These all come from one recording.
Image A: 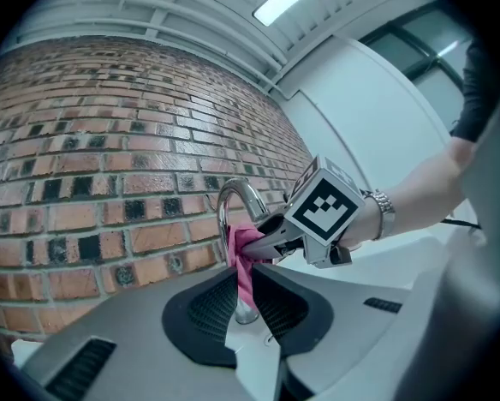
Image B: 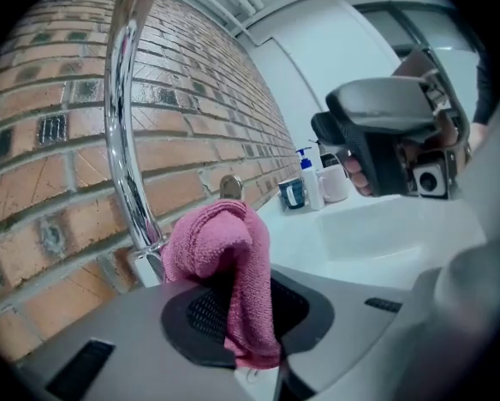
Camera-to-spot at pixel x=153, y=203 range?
145 millimeters
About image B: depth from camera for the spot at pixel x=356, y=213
257 millimeters
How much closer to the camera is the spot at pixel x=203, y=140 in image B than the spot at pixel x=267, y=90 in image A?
1360 millimeters
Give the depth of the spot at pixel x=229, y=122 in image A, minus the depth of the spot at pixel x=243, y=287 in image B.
484 millimeters
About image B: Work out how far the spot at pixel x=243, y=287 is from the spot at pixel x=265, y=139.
577 millimeters
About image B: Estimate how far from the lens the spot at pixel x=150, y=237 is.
77 millimeters
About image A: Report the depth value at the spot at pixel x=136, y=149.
242 millimeters
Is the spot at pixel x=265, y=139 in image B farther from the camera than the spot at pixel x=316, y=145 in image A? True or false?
false
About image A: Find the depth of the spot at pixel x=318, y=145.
1308 millimeters
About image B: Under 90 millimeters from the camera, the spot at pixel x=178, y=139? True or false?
false
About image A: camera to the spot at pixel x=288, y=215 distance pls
136 millimeters
